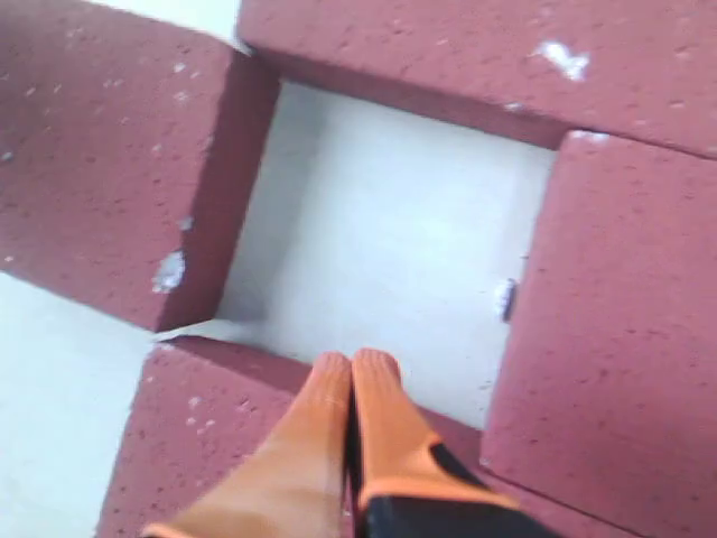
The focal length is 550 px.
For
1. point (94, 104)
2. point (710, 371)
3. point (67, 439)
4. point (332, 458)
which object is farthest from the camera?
point (67, 439)

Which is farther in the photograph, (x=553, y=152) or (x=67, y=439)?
(x=67, y=439)

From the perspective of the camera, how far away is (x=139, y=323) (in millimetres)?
217

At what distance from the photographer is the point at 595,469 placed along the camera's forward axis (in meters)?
0.178

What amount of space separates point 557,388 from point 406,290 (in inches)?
3.16

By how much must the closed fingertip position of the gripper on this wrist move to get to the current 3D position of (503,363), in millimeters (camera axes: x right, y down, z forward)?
(50, 8, 65)

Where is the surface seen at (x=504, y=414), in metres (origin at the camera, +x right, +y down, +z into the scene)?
(0.049, 0.056, 0.185)

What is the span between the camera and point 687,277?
0.174 metres

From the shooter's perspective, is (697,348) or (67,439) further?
(67,439)

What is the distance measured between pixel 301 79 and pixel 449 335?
0.129 m

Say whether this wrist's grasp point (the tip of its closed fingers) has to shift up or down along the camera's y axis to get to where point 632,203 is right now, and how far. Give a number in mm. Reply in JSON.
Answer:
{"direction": "up", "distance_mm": 46}

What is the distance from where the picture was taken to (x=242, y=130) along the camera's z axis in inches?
9.26

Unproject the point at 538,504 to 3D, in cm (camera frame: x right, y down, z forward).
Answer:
(5.8, 8.3, 17.9)

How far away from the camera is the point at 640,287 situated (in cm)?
17.6

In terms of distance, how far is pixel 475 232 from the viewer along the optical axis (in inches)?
9.33

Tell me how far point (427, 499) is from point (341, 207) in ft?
0.627

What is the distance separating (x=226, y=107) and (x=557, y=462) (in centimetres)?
17.5

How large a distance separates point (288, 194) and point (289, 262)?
3.2 cm

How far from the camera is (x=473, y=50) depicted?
19.2 centimetres

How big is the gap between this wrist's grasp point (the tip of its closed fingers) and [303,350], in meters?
0.136

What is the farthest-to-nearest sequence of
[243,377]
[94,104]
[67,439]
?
[67,439] → [94,104] → [243,377]

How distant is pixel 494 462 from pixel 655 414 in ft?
0.172

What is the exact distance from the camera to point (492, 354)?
0.767ft

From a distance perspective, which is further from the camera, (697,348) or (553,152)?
(553,152)

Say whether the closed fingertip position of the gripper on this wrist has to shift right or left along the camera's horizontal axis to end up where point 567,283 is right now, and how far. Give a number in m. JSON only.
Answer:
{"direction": "right", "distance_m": 0.069}

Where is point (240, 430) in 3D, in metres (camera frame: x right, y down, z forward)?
(-0.043, 0.068, 0.204)

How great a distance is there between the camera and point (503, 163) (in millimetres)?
235
